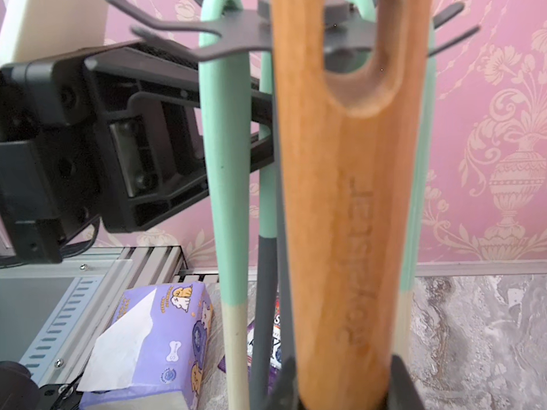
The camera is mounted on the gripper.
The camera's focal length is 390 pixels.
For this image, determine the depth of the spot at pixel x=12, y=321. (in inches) ~23.7 in.
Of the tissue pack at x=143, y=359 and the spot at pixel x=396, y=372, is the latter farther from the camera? Nope.
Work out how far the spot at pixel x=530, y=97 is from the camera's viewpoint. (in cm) ~44.1 cm.
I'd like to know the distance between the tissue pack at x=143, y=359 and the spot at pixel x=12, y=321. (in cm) ~26.1 cm.
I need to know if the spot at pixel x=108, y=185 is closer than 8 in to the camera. Yep.
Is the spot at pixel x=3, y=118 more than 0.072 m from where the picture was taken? Yep.
